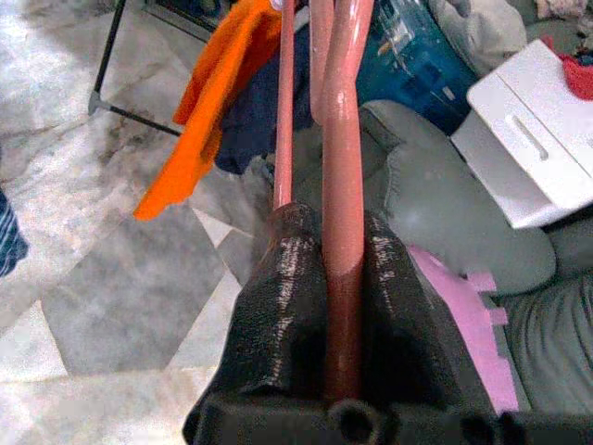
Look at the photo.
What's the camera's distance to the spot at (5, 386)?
about 66.3 centimetres

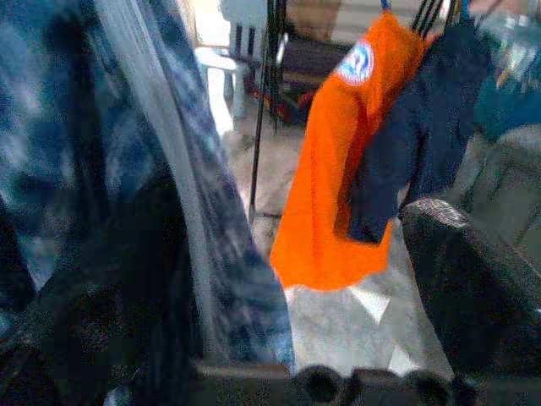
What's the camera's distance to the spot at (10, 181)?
about 8.0 centimetres

